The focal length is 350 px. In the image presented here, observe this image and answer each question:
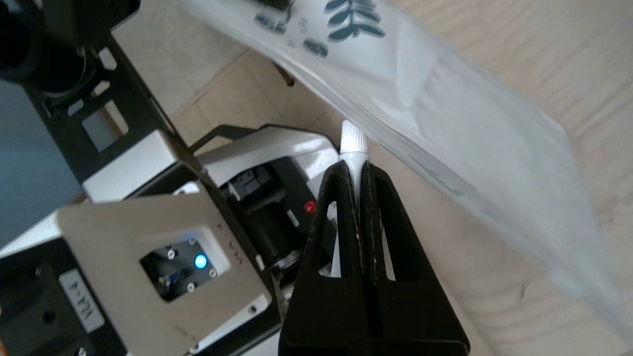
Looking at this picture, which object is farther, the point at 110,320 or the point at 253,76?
the point at 253,76

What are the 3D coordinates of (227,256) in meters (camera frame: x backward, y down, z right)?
(-0.436, 0.100, -0.112)

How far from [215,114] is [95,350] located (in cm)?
108.8

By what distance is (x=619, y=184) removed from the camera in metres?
0.224

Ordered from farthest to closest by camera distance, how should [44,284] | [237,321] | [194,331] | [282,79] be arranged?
[282,79]
[237,321]
[194,331]
[44,284]

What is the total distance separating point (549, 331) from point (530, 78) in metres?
0.178

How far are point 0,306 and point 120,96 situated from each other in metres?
0.367

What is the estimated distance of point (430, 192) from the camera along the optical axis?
25.3 centimetres

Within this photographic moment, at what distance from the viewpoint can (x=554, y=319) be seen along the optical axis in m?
0.230

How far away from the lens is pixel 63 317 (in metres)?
0.218

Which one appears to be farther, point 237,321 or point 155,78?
point 155,78

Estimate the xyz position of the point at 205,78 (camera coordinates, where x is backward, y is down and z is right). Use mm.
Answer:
(-1243, -353, -395)

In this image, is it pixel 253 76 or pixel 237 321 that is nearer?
pixel 237 321

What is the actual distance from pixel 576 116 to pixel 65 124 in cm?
63.4

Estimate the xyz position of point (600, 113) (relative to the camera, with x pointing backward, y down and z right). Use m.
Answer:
(-0.229, -0.044, 0.194)

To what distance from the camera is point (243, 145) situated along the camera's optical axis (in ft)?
2.935

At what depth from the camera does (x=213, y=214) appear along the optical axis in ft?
1.563

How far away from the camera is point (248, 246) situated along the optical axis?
51.2 centimetres

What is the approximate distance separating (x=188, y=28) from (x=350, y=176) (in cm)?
135.5

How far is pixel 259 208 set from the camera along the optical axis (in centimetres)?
93.9

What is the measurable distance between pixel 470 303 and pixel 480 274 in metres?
0.023

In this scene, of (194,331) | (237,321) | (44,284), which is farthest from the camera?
(237,321)

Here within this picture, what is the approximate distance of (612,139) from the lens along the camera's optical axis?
227 mm
